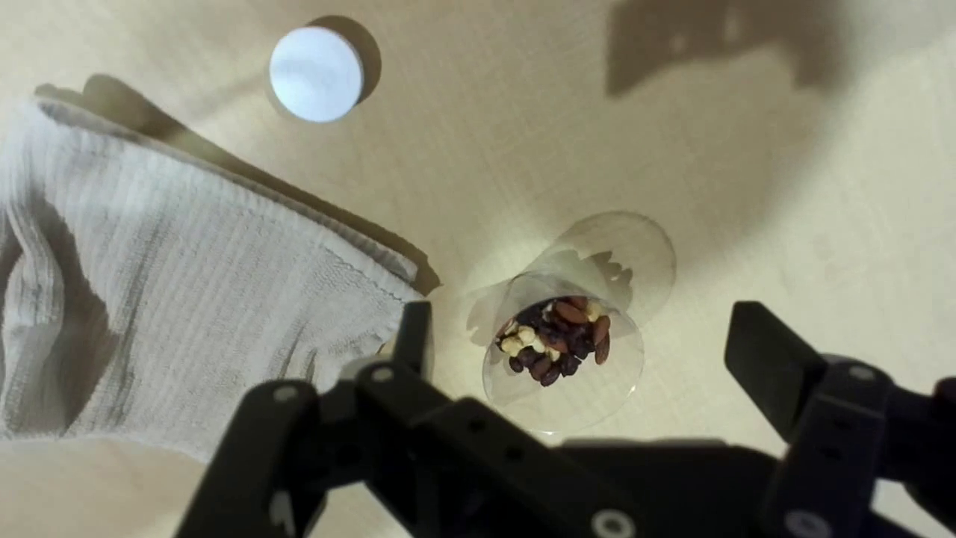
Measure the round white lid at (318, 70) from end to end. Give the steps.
Physical span ≈ 4.5 cm
Endpoints: (283, 106), (348, 41)
Span in pixels = √((348 - 283)² + (106 - 41)²) = 92 px
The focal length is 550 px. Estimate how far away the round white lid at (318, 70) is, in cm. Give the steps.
Depth = focal length × physical span / span in pixels = 550 × 4.5 / 92 = 26.9 cm
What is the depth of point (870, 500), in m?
0.074
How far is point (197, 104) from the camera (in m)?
0.281
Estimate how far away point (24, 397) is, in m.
0.264
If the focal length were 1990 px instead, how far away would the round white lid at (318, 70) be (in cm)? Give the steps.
Depth = focal length × physical span / span in pixels = 1990 × 4.5 / 92 = 97.3 cm
